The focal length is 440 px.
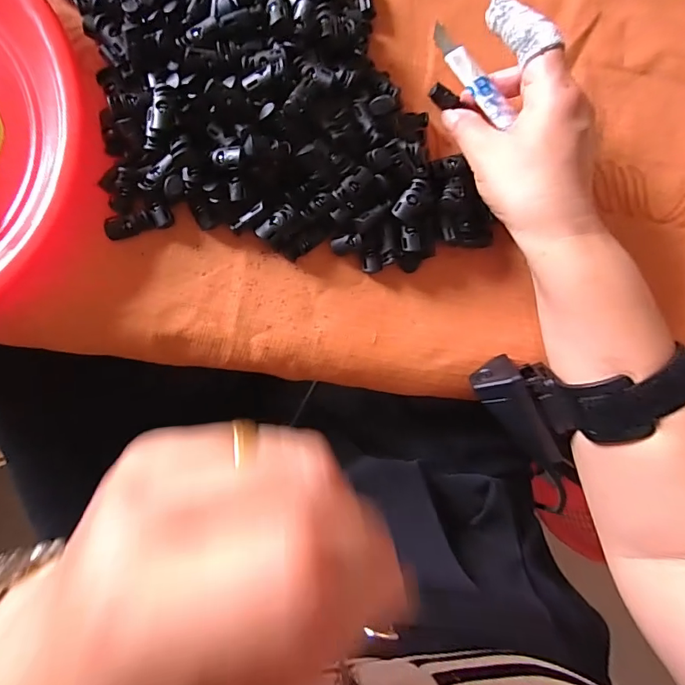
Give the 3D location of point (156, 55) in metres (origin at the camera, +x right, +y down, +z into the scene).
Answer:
(-0.113, -0.174, 0.236)

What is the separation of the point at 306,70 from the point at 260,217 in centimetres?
9.0

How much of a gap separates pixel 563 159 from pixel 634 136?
5.85 inches

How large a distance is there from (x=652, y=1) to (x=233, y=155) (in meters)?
0.341

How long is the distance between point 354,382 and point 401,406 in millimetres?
72

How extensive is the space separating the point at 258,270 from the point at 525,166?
0.546 feet

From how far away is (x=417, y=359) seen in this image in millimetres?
309

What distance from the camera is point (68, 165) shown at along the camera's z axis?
0.742ft

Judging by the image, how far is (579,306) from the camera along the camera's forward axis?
0.258 metres

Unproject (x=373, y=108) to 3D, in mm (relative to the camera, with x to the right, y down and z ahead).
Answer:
(17, -144, 259)

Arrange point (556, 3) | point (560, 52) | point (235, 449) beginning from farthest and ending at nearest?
point (556, 3) > point (560, 52) > point (235, 449)

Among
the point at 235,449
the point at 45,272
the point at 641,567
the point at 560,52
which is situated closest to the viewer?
the point at 235,449

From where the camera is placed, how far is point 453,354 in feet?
1.023

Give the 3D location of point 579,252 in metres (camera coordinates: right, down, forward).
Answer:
(0.123, -0.050, 0.250)

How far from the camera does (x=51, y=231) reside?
22.4 cm

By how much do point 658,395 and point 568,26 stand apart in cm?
26.6

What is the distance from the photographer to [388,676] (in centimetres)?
19.2

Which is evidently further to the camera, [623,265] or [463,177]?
[463,177]

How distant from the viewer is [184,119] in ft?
0.785

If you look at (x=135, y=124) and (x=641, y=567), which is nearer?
(x=135, y=124)

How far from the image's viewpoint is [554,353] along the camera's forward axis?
293mm

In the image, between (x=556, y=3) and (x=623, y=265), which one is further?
(x=556, y=3)

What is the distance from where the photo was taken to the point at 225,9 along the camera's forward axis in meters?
0.238
